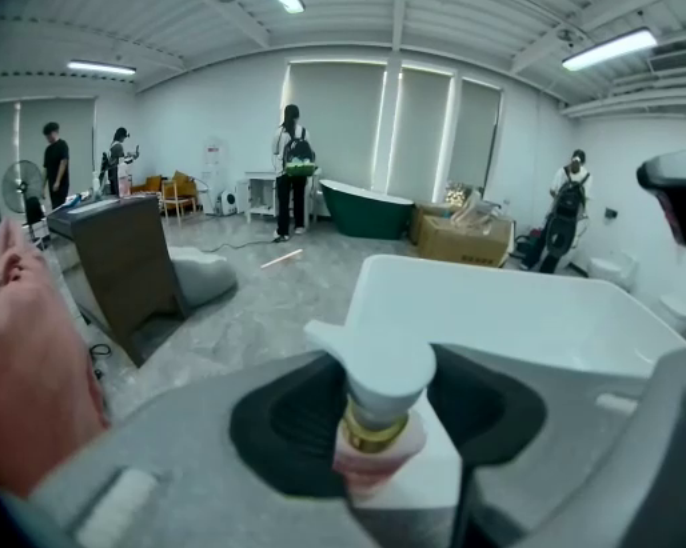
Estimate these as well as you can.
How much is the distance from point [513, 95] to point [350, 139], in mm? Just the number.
2644
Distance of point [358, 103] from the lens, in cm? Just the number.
225.5
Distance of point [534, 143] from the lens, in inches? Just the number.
72.2
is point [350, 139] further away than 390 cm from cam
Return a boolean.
false
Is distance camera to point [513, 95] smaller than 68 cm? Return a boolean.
false
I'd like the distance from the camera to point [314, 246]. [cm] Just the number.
219.7
